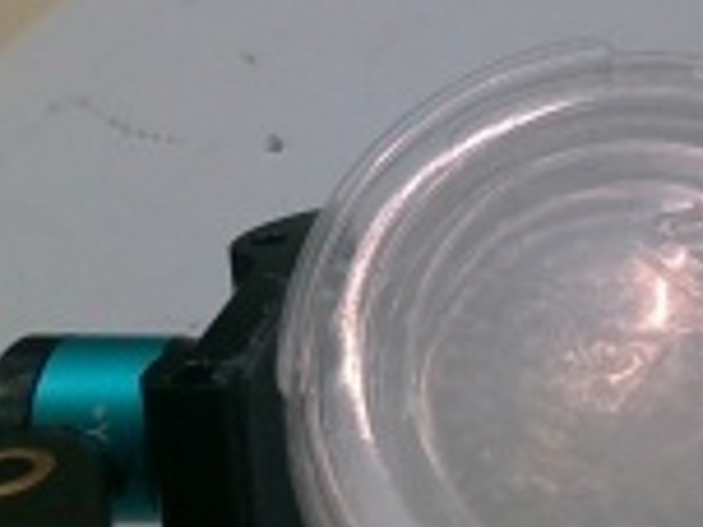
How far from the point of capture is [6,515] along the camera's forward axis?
71 millimetres

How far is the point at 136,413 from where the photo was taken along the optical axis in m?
0.087

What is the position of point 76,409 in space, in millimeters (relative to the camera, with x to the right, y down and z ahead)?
(-22, 12, 88)

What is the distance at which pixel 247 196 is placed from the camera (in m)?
0.295

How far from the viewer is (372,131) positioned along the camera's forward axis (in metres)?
0.298

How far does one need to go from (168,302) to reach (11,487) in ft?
0.694

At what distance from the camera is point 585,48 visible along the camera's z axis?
298 millimetres

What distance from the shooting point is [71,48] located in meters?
0.330

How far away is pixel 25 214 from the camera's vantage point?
30.4 cm

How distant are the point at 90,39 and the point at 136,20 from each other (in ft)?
0.049

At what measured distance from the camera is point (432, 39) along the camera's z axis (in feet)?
1.016

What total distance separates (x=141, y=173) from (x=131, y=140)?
12 millimetres

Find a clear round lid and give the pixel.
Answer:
[663,390]

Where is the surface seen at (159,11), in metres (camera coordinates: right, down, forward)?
(-0.058, -0.079, 0.331)
